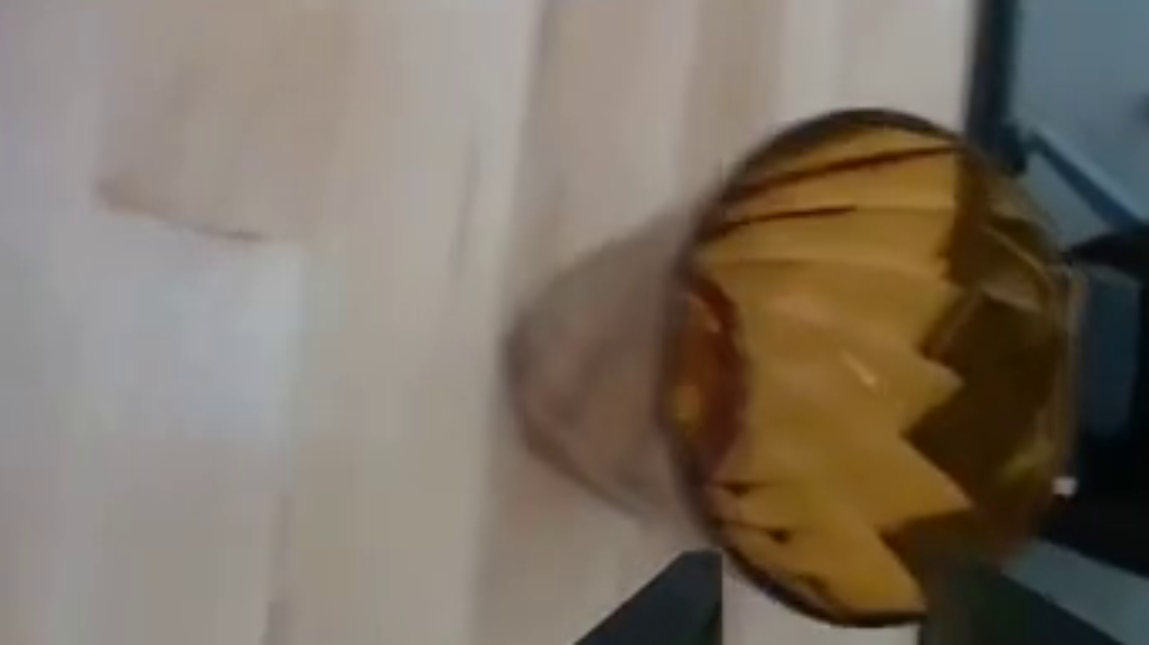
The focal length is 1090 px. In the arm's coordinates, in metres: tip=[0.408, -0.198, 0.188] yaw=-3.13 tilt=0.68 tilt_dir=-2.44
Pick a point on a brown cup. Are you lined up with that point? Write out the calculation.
Brown cup: pixel (875, 371)
Spot straight below the gripper: (381, 532)
Gap right in the image ≈ 0.056 m
Gap up in the image ≈ 0.031 m
Image right, in the arm's axes = (cos(yaw), sin(yaw)) = (cos(-3.13), sin(-3.13)) = (-1.000, -0.012)
Image up, in the arm's axes = (-sin(yaw), cos(yaw)) = (0.012, -1.000)
Move = gap right * image right + gap up * image up = 0.056 * (-1.000, -0.012) + 0.031 * (0.012, -1.000) = (-0.056, -0.032) m
New position = tip + move = (0.408, -0.198) + (-0.056, -0.032) = (0.352, -0.230) m
Length of the move = sqrt((-0.056)^2 + (-0.032)^2) = 0.064 m
Lined up (within 0.02 m)? 0.064 >= 0.02, so no
